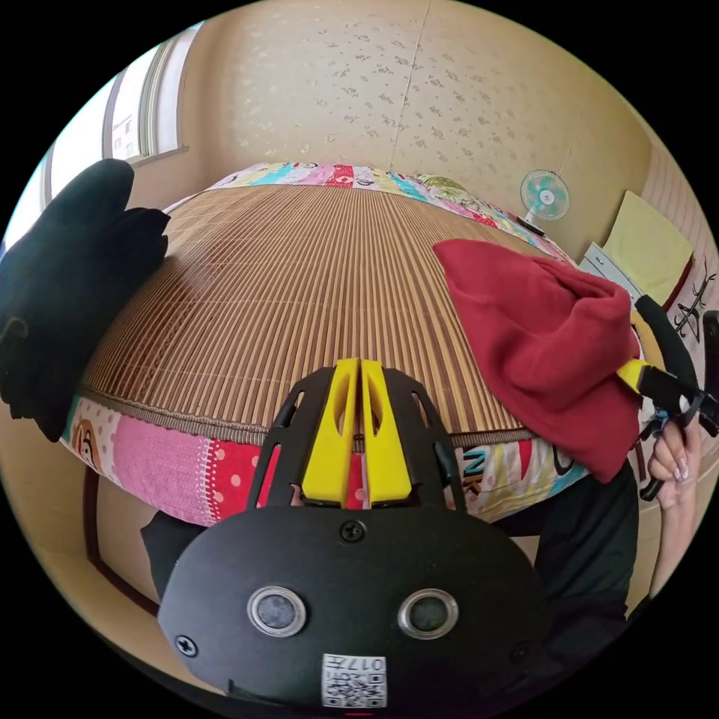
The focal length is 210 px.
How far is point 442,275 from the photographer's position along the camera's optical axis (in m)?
0.372

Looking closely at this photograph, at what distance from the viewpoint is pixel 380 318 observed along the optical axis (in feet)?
0.891

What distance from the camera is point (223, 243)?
360 millimetres

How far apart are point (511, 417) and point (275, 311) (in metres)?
0.322

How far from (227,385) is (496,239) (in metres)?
1.040

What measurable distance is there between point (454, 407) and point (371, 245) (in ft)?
1.190

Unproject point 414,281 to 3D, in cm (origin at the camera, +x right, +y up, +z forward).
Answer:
(8.9, 14.7, 34.0)

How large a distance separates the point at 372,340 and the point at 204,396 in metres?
0.196

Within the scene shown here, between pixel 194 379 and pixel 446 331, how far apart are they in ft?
1.048

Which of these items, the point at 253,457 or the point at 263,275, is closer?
the point at 253,457

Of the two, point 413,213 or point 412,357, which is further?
point 413,213

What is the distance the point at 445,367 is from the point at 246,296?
28.6cm

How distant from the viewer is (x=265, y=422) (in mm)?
176

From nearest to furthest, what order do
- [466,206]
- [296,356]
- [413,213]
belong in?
[296,356] → [413,213] → [466,206]

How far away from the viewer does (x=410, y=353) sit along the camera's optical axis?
246mm

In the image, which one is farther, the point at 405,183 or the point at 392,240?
the point at 405,183

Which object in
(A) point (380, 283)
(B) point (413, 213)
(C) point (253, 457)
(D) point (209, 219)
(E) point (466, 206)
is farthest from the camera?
(E) point (466, 206)

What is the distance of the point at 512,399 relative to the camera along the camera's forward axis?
21.1 centimetres

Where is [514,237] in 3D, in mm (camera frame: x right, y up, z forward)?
(837, 709, 849)

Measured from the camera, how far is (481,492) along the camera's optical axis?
179mm

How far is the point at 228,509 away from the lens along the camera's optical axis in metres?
0.139

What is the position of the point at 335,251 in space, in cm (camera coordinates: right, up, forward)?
(-5.3, 22.1, 36.7)

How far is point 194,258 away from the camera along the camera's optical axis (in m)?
0.319
